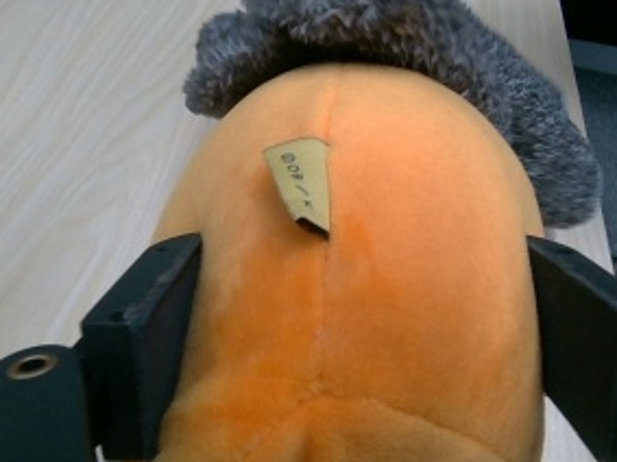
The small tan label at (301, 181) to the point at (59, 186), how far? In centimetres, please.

Roughly 21.6 cm

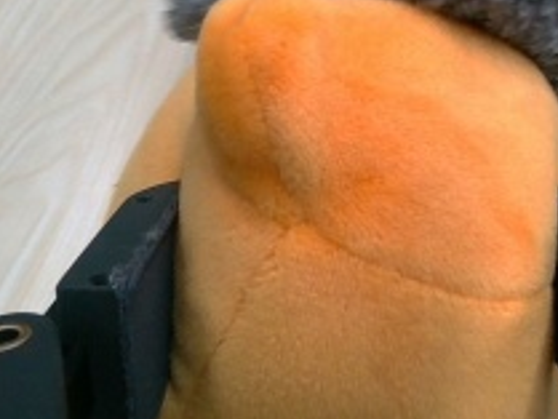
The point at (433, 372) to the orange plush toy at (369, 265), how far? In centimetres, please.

Roughly 1.6 cm

